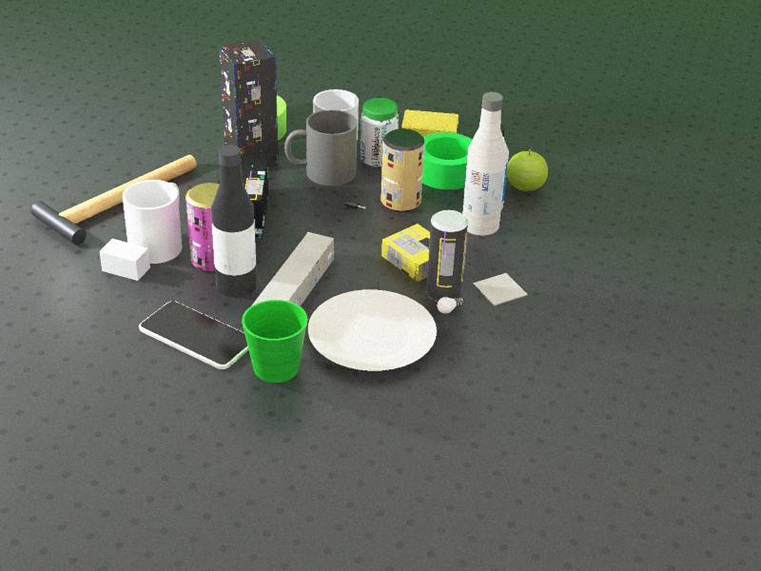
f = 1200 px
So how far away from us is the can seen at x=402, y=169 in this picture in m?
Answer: 1.91
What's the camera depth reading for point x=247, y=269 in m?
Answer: 1.75
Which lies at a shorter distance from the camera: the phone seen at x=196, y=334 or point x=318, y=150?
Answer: phone seen at x=196, y=334
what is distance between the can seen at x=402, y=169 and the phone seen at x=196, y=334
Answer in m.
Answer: 0.45
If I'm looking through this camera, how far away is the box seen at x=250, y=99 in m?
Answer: 1.97
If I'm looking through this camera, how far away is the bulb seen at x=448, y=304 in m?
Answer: 1.74
